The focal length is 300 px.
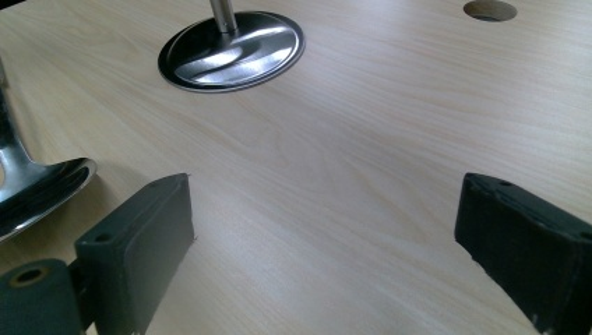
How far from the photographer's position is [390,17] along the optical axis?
31.1cm

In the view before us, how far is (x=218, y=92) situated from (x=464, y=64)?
0.679 ft

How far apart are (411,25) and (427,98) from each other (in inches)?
4.35

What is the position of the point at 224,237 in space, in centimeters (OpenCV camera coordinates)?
(-4.1, 4.1, 17.5)

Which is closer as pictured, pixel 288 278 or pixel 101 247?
pixel 101 247

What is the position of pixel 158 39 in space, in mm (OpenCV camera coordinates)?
(-149, -138, 327)

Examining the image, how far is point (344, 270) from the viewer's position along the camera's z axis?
0.514 ft

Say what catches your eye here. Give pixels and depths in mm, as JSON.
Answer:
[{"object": "spatula blade", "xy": [35, 189], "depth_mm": 194}]

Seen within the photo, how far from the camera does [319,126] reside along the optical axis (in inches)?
8.72

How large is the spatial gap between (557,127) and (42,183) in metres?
0.343

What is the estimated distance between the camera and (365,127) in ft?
0.711

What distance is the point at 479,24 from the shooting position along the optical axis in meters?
0.287

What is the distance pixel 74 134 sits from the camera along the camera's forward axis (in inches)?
9.61

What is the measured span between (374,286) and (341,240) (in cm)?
2.9

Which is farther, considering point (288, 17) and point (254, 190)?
point (288, 17)

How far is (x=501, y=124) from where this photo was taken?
0.680 feet

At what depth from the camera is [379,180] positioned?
0.188m

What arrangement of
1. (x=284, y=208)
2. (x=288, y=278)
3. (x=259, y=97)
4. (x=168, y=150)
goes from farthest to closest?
1. (x=259, y=97)
2. (x=168, y=150)
3. (x=284, y=208)
4. (x=288, y=278)
